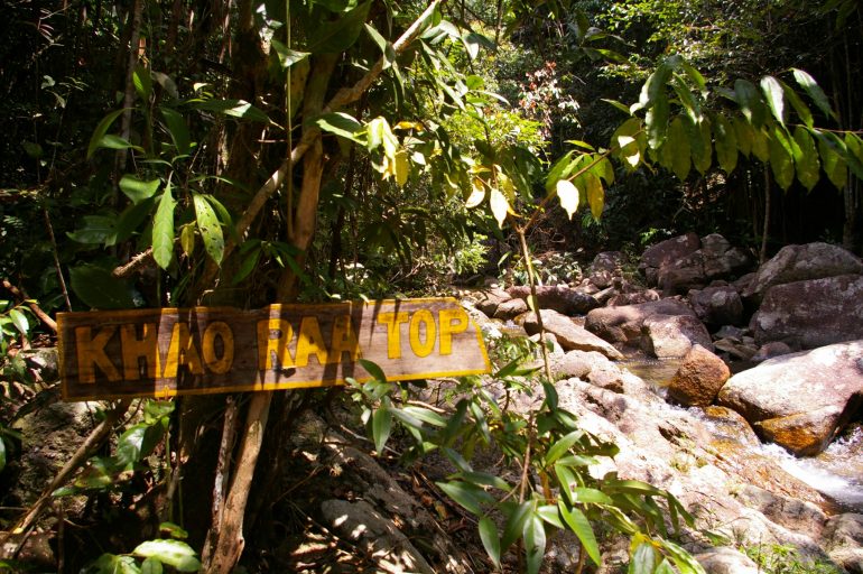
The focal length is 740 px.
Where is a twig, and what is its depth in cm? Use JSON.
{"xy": [71, 468], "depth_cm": 167.4}
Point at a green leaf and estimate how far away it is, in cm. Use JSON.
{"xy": [164, 230], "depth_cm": 140.6}
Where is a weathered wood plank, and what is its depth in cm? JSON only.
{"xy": [262, 349], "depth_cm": 168.5}
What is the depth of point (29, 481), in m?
2.163
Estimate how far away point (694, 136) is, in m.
1.560
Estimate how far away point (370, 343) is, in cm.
178.0
